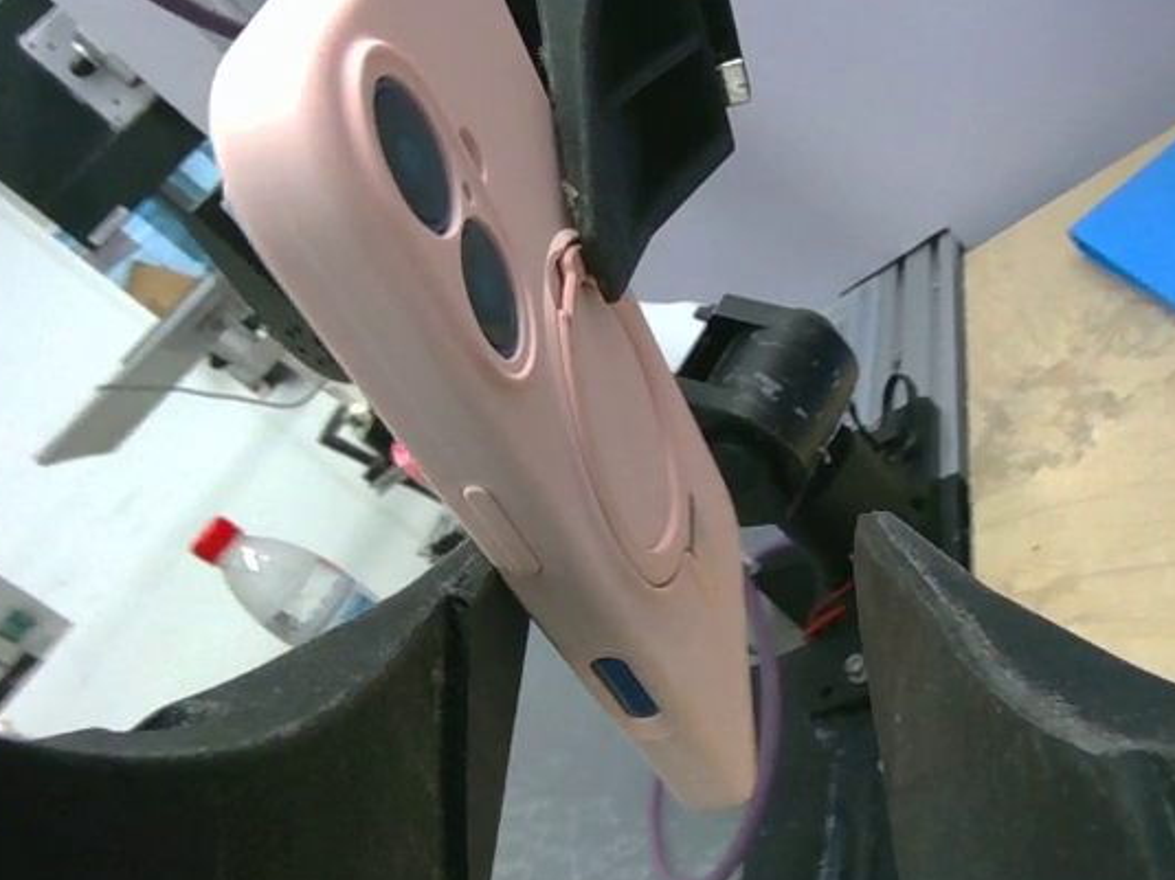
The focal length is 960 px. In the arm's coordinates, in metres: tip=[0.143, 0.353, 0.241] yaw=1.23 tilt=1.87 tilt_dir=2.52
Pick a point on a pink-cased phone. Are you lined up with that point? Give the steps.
Pink-cased phone: at (381, 108)
Going straight down, the gripper lands at: (695, 527)
Error right in the picture ≈ 0.022 m, after correcting for the viewing angle (in raw pixels, the point is left of the landing spot)
Error up in the picture ≈ -0.026 m, after correcting for the viewing angle (in raw pixels, the point is above the landing spot)
Picture right, in the arm's axes = (cos(yaw), sin(yaw)) = (cos(1.23), sin(1.23)) = (0.334, 0.942)
Picture up, in the arm's axes = (-sin(yaw), cos(yaw)) = (-0.942, 0.334)
Move = error right · picture right + error up · picture up = 0.022 · (0.334, 0.942) + (-0.026) · (-0.942, 0.334) = (0.032, 0.012) m
Goal = tip + move = (0.143, 0.353) + (0.032, 0.012) = (0.175, 0.365) m
Distance to move = √(0.032² + 0.012²) = 0.034 m
Lined up (within 0.02 m)? 0.034 ≥ 0.02, so no
